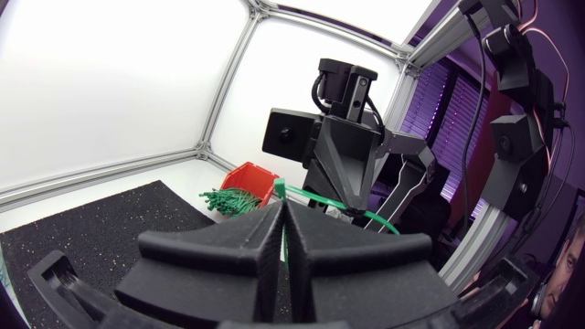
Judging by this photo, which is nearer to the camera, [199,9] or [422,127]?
[199,9]

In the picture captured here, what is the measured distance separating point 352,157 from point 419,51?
0.649 m

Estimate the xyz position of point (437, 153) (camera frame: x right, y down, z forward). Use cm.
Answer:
(197.8, 5.2, 214.1)

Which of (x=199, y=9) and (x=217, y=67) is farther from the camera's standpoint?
(x=217, y=67)

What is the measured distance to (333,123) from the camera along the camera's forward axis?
0.518 ft

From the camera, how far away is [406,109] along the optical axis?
705mm

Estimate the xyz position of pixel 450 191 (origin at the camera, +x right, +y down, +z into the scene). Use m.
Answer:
(2.266, 0.579, 2.112)

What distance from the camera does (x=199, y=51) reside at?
2.247 ft

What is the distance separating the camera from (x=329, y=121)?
0.157 m

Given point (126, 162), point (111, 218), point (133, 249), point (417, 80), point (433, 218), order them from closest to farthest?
point (133, 249) < point (111, 218) < point (126, 162) < point (417, 80) < point (433, 218)

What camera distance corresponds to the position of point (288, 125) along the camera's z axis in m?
0.199

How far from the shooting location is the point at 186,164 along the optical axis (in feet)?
2.729

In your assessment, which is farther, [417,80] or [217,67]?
[217,67]

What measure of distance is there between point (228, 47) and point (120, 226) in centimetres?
80.5

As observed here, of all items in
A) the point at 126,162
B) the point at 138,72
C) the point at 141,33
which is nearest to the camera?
the point at 141,33

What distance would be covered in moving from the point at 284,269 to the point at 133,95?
2.194ft

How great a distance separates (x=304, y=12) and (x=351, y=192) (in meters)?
0.949

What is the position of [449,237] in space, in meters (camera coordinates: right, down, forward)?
(1.422, 0.758, 1.237)

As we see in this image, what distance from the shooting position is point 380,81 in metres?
0.752

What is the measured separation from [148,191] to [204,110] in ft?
1.577

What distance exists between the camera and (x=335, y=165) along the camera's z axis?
126 millimetres

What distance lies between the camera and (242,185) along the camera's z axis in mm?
785

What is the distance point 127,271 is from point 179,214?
0.837ft
